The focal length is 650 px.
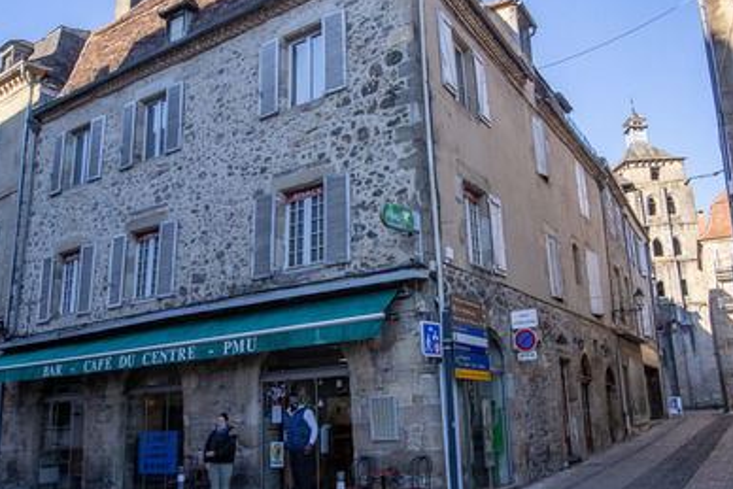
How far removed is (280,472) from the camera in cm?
1083

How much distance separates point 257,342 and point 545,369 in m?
6.36

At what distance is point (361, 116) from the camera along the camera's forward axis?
1069 cm

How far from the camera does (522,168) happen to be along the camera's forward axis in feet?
47.1

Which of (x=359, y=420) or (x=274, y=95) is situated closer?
(x=359, y=420)

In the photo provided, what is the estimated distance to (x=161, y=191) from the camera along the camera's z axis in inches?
540

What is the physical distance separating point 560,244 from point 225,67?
8.89 meters

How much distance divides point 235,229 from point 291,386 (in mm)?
3123

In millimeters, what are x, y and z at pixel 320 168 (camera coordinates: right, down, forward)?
(-760, -1262, 11036)

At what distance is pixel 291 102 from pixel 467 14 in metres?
3.86

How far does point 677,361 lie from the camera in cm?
4308

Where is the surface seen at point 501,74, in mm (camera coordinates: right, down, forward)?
(2999, -3759, 14346)

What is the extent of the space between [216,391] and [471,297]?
189 inches

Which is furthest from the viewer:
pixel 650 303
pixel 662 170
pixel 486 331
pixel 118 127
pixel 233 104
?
pixel 662 170

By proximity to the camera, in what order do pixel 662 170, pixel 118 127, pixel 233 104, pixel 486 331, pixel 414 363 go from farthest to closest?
pixel 662 170 > pixel 118 127 > pixel 233 104 > pixel 486 331 > pixel 414 363

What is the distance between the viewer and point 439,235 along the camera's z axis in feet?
32.2

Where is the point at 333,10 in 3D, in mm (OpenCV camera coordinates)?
(-561, -4089, 11545)

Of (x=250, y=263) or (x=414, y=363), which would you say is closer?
(x=414, y=363)

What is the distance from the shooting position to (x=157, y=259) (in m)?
13.5

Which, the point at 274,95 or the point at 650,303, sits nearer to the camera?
the point at 274,95

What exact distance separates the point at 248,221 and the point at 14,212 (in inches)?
344

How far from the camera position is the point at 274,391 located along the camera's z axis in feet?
35.9

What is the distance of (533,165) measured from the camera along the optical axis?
15175mm
